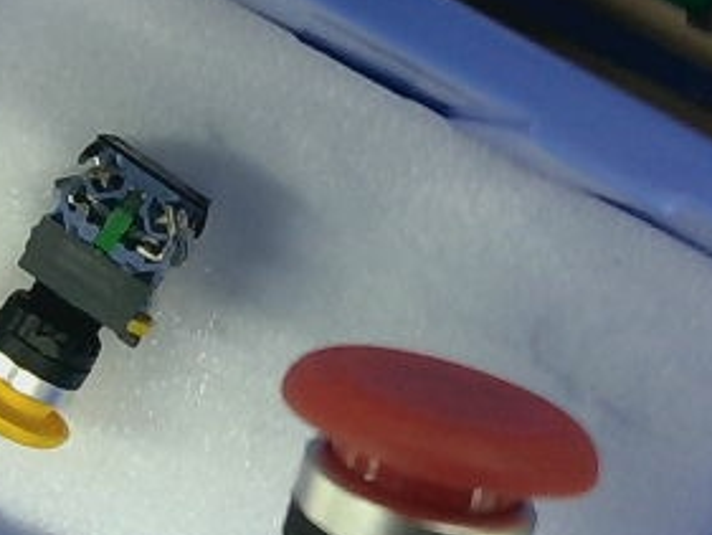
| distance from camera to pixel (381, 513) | 14 cm |
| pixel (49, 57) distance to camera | 31 cm |
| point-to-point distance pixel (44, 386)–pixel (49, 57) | 9 cm |
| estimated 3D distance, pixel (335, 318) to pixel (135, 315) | 6 cm |
